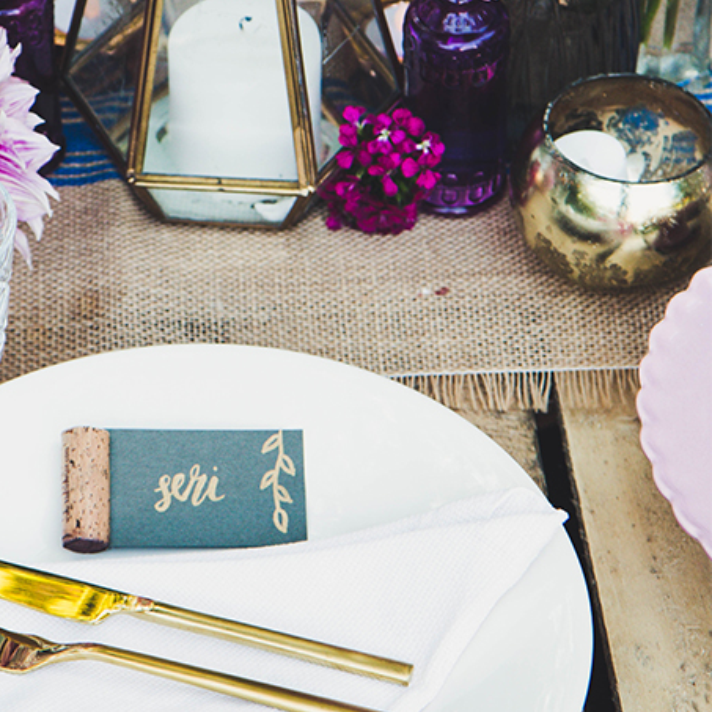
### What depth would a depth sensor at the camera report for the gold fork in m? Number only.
0.751

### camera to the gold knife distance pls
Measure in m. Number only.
0.764

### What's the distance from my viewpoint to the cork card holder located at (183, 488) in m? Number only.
0.821

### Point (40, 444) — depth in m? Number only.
0.828

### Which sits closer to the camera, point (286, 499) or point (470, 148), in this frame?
point (286, 499)

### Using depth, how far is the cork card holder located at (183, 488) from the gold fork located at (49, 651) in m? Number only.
0.096

